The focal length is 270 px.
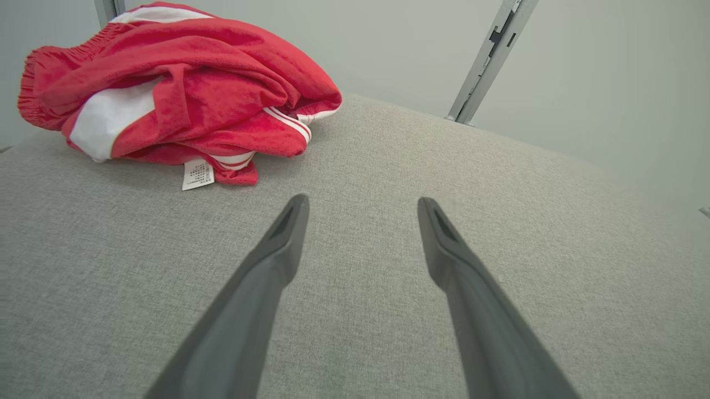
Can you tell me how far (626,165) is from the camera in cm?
90.8

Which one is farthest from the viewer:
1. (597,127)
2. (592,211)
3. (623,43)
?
(597,127)

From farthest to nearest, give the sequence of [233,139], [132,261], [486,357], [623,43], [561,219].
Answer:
[623,43], [561,219], [233,139], [132,261], [486,357]

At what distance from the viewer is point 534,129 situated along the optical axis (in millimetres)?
861

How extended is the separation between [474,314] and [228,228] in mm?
187

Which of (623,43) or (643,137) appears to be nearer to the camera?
(623,43)

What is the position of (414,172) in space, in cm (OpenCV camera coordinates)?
(6.7, -2.2, 30.6)

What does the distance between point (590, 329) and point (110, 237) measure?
1.230ft

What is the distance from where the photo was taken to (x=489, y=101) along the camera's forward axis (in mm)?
819

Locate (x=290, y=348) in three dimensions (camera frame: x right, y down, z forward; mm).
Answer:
(-39, 96, 164)

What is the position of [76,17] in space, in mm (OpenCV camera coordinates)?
(-604, -380, 540)

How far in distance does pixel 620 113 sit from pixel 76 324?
48.17 inches

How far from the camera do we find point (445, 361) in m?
0.178

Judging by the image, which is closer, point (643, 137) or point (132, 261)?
point (132, 261)

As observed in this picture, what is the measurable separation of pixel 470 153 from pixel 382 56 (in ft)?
1.662

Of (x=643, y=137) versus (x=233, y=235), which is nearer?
(x=233, y=235)

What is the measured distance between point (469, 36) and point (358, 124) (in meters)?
0.563

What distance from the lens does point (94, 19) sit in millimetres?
584

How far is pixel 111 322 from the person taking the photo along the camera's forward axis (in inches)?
5.89

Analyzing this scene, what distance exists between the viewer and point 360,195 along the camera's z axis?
0.259 metres

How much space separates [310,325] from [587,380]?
209 mm

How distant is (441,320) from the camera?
0.638 feet

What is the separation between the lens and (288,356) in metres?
0.161
